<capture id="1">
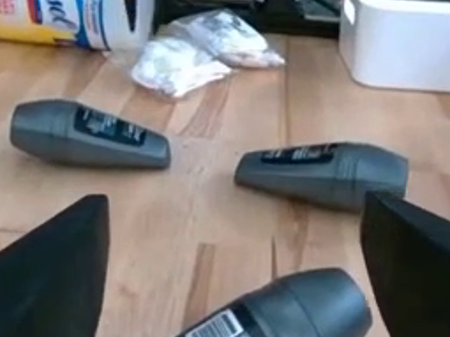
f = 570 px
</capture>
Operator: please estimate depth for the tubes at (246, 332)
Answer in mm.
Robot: 242 millimetres
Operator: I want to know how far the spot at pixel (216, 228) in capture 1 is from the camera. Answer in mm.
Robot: 360 millimetres
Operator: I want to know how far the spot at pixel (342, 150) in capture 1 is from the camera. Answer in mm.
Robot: 370 millimetres
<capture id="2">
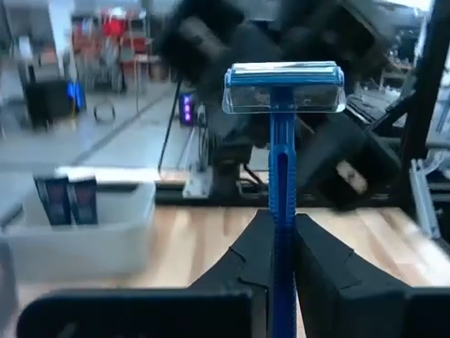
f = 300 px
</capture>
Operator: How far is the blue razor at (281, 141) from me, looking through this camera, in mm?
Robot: 97 millimetres
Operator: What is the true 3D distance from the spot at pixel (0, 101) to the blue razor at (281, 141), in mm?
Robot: 4577 millimetres
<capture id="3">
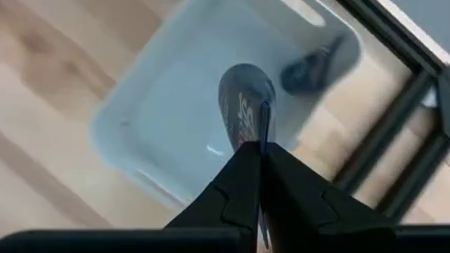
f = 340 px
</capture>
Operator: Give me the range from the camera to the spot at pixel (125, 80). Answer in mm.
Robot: 311 millimetres
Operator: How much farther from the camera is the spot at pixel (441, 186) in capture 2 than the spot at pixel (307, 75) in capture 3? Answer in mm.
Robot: 354 millimetres
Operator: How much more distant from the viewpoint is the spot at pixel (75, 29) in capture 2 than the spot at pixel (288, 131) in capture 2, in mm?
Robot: 3739 millimetres
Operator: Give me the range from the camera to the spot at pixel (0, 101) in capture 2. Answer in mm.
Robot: 3771 millimetres
